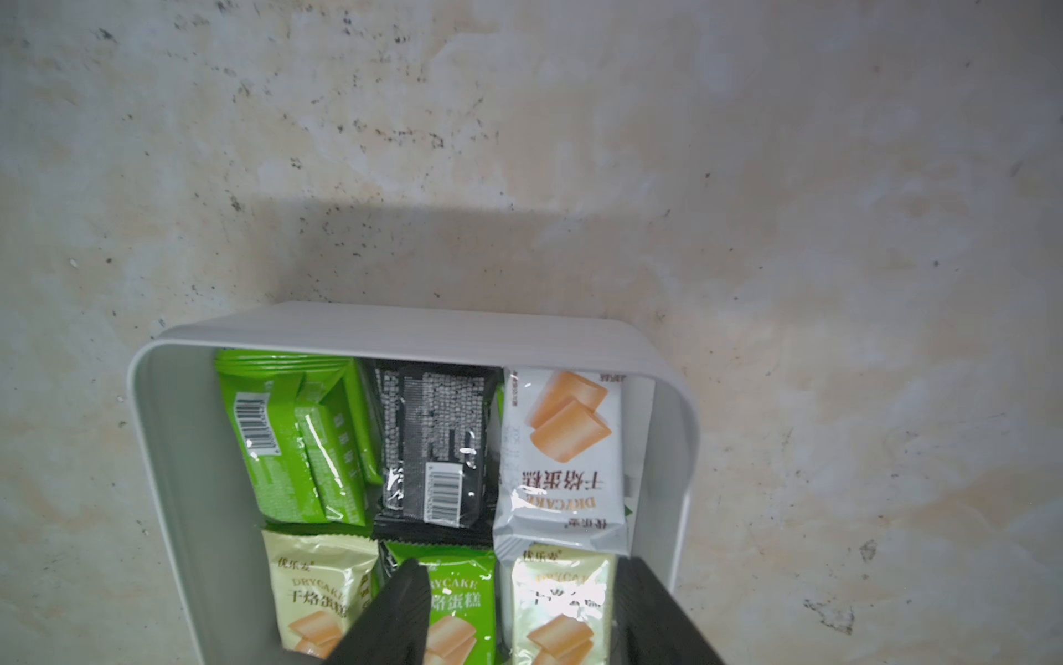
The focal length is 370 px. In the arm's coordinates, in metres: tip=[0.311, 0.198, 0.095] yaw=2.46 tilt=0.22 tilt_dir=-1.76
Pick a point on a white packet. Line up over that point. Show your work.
White packet: at (562, 453)
Spot straight below the gripper: (540, 451)
Gap right in the image ~ 0.008 m
Gap up in the image ~ 0.000 m
Image right, in the arm's axes = (cos(yaw), sin(yaw)) = (cos(2.46), sin(2.46)) = (-0.777, 0.630)
Image up, in the arm's axes = (-sin(yaw), cos(yaw)) = (-0.630, -0.777)
Move = gap right * image right + gap up * image up = 0.008 * (-0.777, 0.630) + 0.000 * (-0.630, -0.777) = (-0.006, 0.005) m
Target = tip + move = (0.311, 0.198) + (-0.006, 0.005) = (0.305, 0.203) m
Distance to move = sqrt((-0.006)**2 + 0.005**2) = 0.008 m
Lined up already (within 0.02 m)? 0.008 < 0.02, so yes
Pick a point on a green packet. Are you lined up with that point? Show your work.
Green packet: at (459, 643)
Spot straight below the gripper: (540, 451)
Gap right in the image ~ -0.034 m
Gap up in the image ~ -0.088 m
Image right, in the arm's axes = (cos(yaw), sin(yaw)) = (cos(2.46), sin(2.46)) = (-0.777, 0.630)
Image up, in the arm's axes = (-sin(yaw), cos(yaw)) = (-0.630, -0.777)
Move = gap right * image right + gap up * image up = -0.034 * (-0.777, 0.630) + (-0.088) * (-0.630, -0.777) = (0.082, 0.047) m
Target = tip + move = (0.311, 0.198) + (0.082, 0.047) = (0.393, 0.245) m
Distance to move = sqrt(0.082**2 + 0.047**2) = 0.095 m
Lined up (within 0.02 m)? 0.095 >= 0.02, so no
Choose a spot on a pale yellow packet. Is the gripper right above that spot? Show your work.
Pale yellow packet: at (319, 566)
Spot straight below the gripper: (540, 451)
Gap right in the image ~ -0.096 m
Gap up in the image ~ -0.058 m
Image right, in the arm's axes = (cos(yaw), sin(yaw)) = (cos(2.46), sin(2.46)) = (-0.777, 0.630)
Image up, in the arm's axes = (-sin(yaw), cos(yaw)) = (-0.630, -0.777)
Move = gap right * image right + gap up * image up = -0.096 * (-0.777, 0.630) + (-0.058) * (-0.630, -0.777) = (0.111, -0.015) m
Target = tip + move = (0.311, 0.198) + (0.111, -0.015) = (0.422, 0.183) m
Distance to move = sqrt(0.111**2 + (-0.015)**2) = 0.112 m
Lined up (within 0.02 m)? 0.112 >= 0.02, so no
